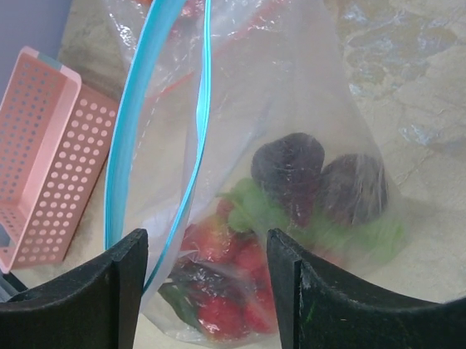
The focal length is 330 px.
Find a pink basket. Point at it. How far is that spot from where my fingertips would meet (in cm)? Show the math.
Where the fingertips would meet: at (207, 236), depth ≈ 15.0 cm
Pink basket: at (15, 200), depth ≈ 61.3 cm
Forward = object depth − fingertip depth = 61.3 − 15.0 = 46.3 cm
Right of the fingertips ≈ -36.7 cm
Down from the fingertips ≈ -1.7 cm
Straight-line distance = √(forward² + right² + down²) = √(46.3² + (-36.7)² + (-1.7)²) = 59.1 cm
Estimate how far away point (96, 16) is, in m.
0.551
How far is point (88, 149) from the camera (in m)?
0.452
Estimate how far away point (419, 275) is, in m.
0.250
